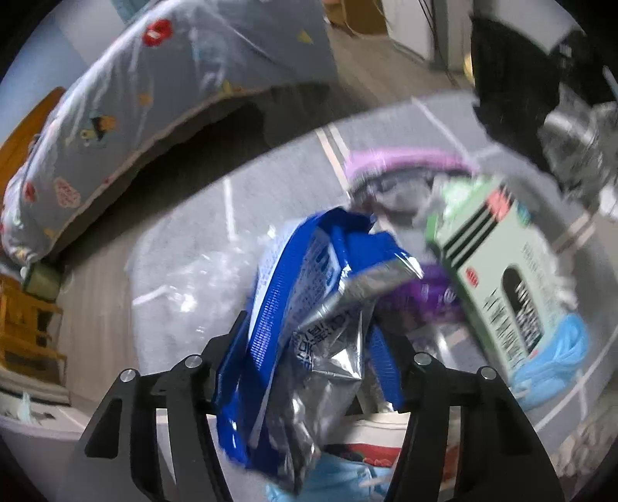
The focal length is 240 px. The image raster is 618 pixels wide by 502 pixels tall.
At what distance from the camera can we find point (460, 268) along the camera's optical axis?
100 millimetres

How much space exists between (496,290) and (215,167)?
28.36 inches

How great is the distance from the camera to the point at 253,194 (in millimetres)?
230

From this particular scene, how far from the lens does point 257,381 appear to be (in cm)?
8.7

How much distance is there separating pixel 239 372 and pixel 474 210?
137 mm

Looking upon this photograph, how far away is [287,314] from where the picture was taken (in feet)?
0.314

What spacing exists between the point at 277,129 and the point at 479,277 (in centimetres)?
59.8

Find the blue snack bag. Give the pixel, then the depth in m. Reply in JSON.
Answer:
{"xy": [309, 278], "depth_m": 0.101}

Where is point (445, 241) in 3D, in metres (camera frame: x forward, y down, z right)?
(0.101, -0.007, 0.066)

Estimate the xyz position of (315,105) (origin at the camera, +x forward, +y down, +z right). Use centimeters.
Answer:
(56.8, -41.4, 1.7)

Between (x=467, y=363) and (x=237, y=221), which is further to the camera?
(x=237, y=221)

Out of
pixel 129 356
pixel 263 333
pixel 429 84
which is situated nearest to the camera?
pixel 263 333

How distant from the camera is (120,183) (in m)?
0.581

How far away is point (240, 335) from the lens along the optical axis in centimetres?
9.1

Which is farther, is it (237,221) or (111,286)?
(111,286)

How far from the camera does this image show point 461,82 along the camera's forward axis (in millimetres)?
563

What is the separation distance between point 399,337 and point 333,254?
0.149 ft

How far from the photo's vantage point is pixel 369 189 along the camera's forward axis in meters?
0.174
